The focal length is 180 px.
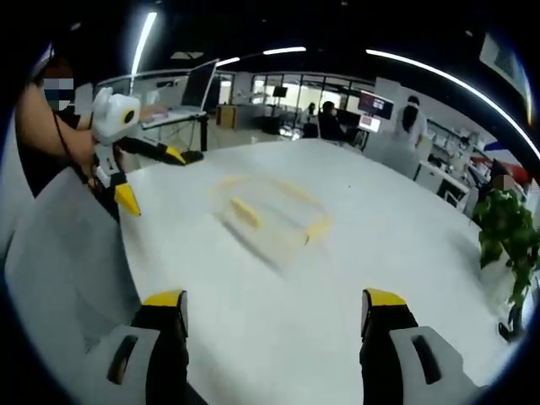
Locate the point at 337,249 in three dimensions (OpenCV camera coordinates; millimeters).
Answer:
(117, 76, 304)

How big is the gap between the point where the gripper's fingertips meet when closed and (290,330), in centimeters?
10.5

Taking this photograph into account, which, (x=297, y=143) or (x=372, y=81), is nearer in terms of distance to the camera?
(x=297, y=143)

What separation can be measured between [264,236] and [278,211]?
0.087 m

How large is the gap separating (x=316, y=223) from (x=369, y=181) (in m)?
0.434

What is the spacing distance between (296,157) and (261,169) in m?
0.237

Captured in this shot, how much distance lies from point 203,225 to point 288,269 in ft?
0.556

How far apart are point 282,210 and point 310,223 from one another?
0.066 meters

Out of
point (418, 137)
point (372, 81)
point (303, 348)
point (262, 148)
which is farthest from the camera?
point (372, 81)

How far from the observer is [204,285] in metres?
0.213

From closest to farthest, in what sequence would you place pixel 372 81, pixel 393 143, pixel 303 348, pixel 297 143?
pixel 303 348, pixel 297 143, pixel 393 143, pixel 372 81

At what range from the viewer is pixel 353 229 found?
1.184ft

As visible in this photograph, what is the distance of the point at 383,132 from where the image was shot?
2686 millimetres

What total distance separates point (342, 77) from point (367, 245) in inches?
195.12

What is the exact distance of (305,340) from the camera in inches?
6.56

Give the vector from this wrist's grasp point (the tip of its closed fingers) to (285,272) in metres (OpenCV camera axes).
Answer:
(0.008, 0.041, 0.123)

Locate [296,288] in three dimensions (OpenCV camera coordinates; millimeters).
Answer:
(34, 113, 229)

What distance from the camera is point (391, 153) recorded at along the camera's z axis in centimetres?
264.7

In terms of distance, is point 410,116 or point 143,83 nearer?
point 410,116

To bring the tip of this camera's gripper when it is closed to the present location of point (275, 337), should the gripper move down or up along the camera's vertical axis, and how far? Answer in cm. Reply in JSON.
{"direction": "down", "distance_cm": 9.5}

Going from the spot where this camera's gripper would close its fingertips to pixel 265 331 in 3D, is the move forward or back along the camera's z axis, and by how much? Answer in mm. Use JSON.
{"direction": "forward", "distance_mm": 46}

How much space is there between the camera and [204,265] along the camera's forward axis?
24.0 centimetres

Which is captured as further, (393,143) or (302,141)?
(393,143)

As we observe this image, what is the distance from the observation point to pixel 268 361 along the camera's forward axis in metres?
0.142

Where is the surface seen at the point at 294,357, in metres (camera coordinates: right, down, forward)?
(0.025, 0.169, 0.148)

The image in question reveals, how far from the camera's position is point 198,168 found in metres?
0.518
